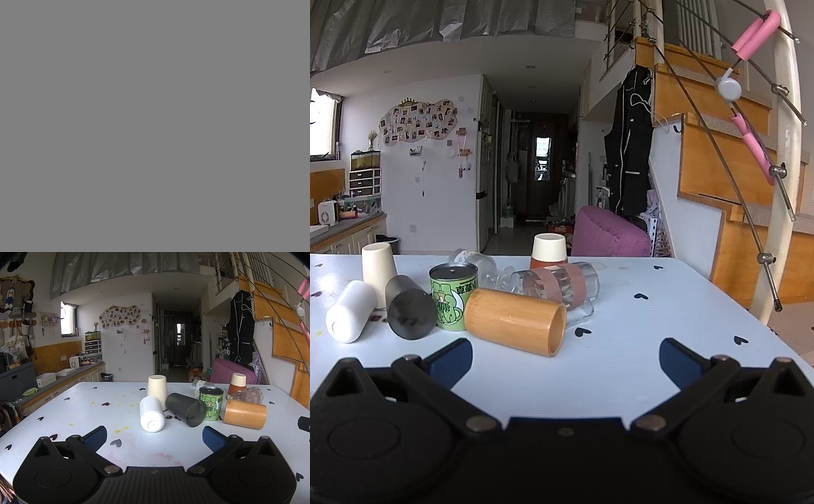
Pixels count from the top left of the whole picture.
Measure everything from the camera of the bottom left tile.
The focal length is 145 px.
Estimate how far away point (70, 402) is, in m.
0.502
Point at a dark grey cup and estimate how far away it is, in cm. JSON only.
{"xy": [185, 409], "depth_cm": 33.5}
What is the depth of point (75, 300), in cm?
205.1
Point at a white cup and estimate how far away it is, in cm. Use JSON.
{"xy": [152, 414], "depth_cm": 32.1}
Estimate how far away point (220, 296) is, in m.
1.283
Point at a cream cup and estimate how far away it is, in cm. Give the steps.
Location: (157, 387)
Endpoints: (147, 391), (167, 393)
Span in pixels = sqrt((167 - 147)**2 + (393 - 391)**2) = 20 px
Physical span ~ 6.0 cm
Distance = focal length * physical span / span in pixels = 145 * 6.0 / 20 = 43.5 cm
